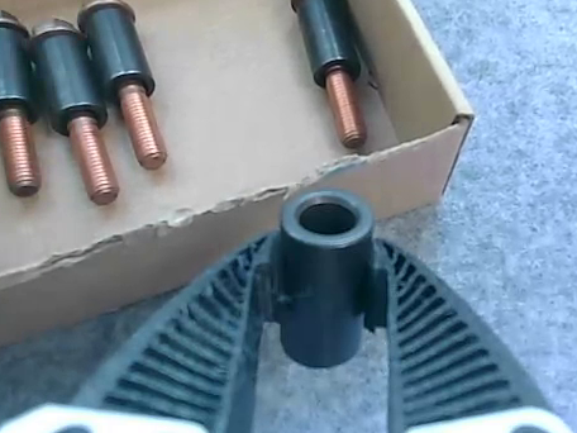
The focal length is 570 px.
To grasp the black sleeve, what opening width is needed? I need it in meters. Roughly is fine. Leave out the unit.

0.02

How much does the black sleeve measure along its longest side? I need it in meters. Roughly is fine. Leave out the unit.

0.04

